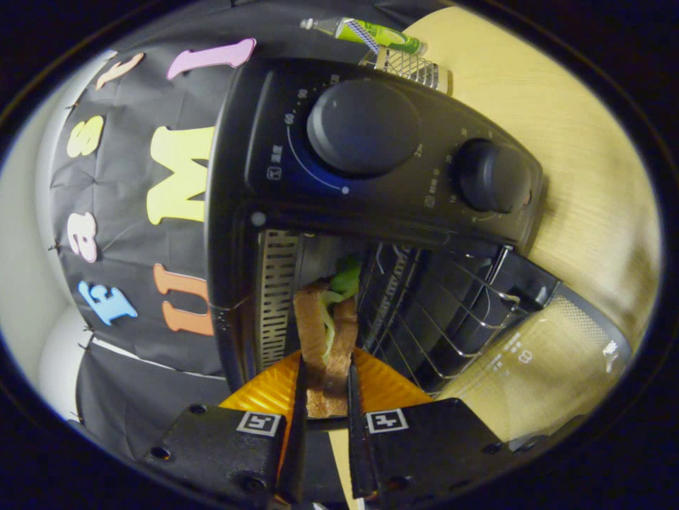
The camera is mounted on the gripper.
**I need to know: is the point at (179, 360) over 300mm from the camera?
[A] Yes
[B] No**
A

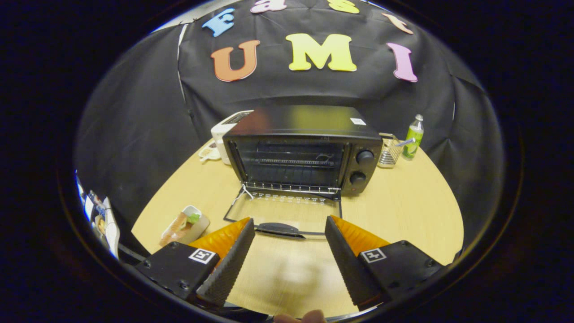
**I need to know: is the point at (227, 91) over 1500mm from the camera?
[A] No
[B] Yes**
A

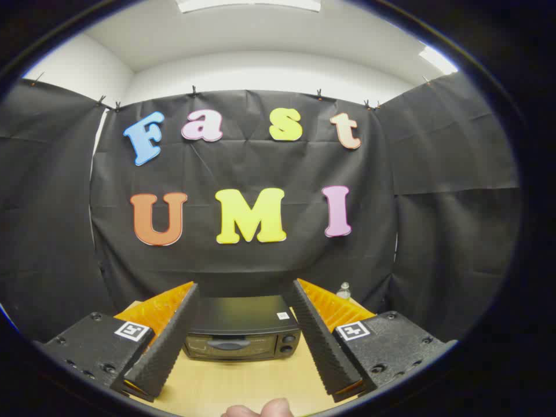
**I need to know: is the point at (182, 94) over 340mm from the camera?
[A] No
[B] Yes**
B

